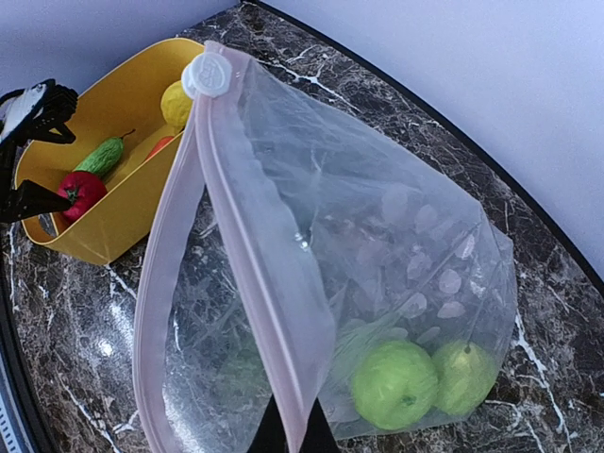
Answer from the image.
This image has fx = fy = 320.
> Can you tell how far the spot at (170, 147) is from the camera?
30.0 centimeters.
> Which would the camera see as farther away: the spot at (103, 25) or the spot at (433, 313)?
The spot at (103, 25).
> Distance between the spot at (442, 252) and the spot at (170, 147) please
29.4 centimeters.
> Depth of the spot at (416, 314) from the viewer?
28.9 centimeters.
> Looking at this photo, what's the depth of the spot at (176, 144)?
30.5 centimeters.
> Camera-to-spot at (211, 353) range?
32.6 centimeters.
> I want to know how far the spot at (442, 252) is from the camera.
30.6 centimeters.
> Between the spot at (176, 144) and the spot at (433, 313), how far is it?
30.5 centimeters.
